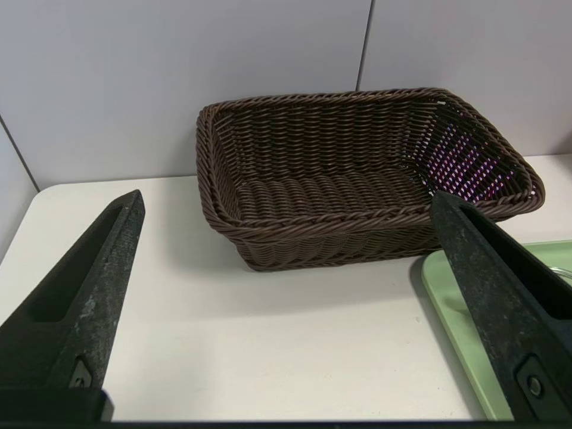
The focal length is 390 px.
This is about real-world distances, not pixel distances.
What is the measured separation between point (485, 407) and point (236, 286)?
0.225 metres

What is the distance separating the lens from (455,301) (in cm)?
37.2

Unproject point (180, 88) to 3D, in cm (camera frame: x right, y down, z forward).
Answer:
(-11.6, -13.8, 41.2)

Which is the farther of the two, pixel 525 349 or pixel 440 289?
pixel 440 289

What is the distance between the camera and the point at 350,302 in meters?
0.371

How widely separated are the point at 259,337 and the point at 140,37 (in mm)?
311

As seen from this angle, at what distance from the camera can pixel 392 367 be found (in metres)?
0.329

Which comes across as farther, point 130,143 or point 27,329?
point 130,143

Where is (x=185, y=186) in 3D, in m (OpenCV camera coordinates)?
(-0.129, -0.036, 0.482)

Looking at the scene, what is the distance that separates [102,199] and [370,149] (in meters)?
0.338

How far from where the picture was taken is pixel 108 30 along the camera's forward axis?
1.178 ft

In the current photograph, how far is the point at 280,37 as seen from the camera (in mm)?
391

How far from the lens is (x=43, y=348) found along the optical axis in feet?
0.204

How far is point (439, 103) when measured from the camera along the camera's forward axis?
1.493 ft

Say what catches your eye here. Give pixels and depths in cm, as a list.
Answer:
- brown basket [352,178]: 48.8 cm

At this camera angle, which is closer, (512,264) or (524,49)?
(512,264)

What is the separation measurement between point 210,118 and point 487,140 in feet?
0.927

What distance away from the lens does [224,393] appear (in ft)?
1.000
